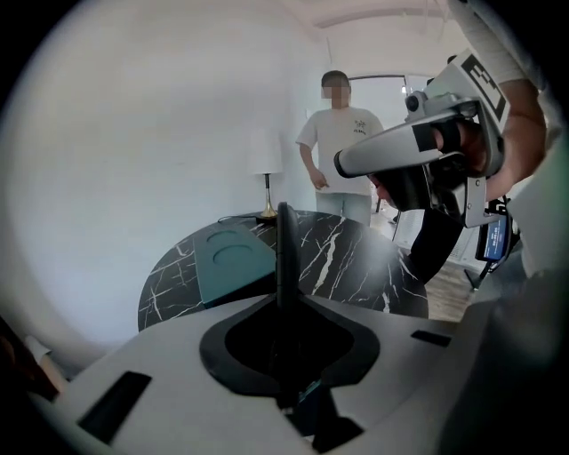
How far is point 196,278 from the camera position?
0.28 m

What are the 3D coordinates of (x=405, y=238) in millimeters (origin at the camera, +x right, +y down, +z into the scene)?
(1571, 146, 1395)

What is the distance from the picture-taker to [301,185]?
1.10 metres

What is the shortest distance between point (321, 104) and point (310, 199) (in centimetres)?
101.2

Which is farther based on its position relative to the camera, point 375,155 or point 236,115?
point 236,115

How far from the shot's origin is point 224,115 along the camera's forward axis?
0.50 m

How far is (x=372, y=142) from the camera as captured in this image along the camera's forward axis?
0.07 m

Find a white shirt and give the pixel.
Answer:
(342,147)

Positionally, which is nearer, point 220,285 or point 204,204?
point 220,285

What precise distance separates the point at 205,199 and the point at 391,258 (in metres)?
0.74

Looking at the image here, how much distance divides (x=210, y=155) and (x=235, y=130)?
0.19m

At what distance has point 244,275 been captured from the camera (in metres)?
0.21

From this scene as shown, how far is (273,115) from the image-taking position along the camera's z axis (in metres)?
0.70

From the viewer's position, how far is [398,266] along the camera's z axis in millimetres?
280

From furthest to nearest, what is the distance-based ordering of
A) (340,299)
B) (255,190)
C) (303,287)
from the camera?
(255,190), (303,287), (340,299)

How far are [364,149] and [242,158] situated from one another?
2.302 ft

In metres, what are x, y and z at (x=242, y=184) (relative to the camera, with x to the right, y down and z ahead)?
(-0.229, -0.232, 0.684)

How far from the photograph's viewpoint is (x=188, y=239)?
0.47m
